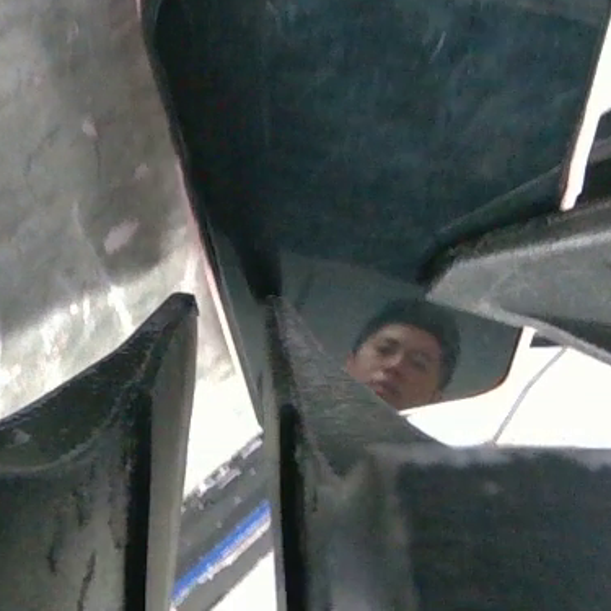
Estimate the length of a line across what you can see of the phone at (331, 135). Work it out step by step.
True size ≈ 7.0 cm
Edges: (180, 159), (588, 97)
Apparent size = √((588 − 180)² + (159 − 97)²) = 413 px
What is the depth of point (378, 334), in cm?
16.1
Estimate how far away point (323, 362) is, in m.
0.103
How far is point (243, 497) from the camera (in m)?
0.277
